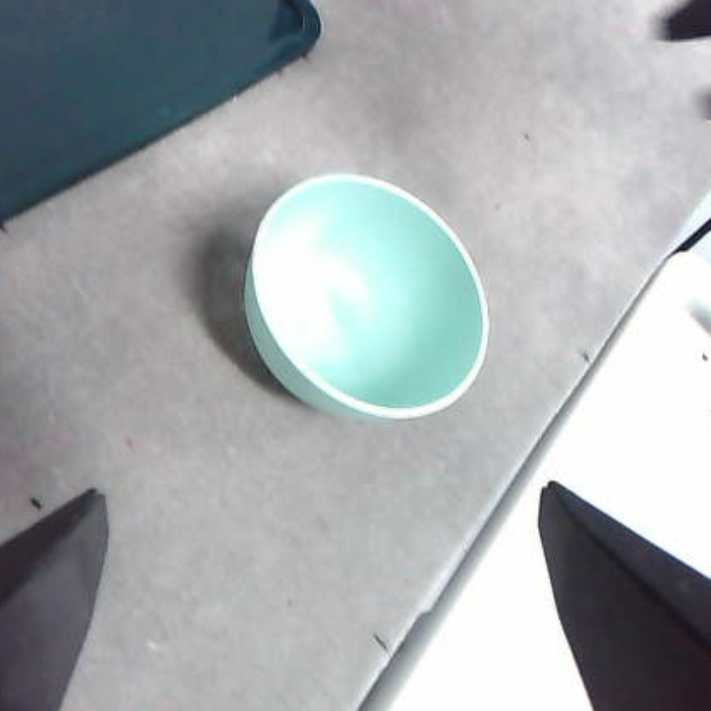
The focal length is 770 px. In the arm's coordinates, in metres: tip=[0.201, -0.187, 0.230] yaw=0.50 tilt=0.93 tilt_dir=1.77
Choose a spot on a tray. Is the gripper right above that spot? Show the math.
Tray: at (27, 44)
Going straight down, the gripper lands at: (124, 656)
Offset right in the picture ≈ -0.084 m
Offset up in the picture ≈ 0.272 m
Picture right, in the arm's axes = (cos(yaw), sin(yaw)) = (cos(0.50), sin(0.50)) = (0.878, 0.479)
Picture up, in the arm's axes = (-sin(yaw), cos(yaw)) = (-0.479, 0.878)
Move = offset right × picture right + offset up × picture up = -0.084 × (0.878, 0.479) + 0.272 × (-0.479, 0.878) = (-0.204, 0.199) m
New position = tip + move = (0.201, -0.187) + (-0.204, 0.199) = (-0.003, 0.012) m
Length of the move = √((-0.204)² + 0.199²) = 0.285 m
Lined up (within 0.02 m)? 0.285 ≥ 0.02, so no
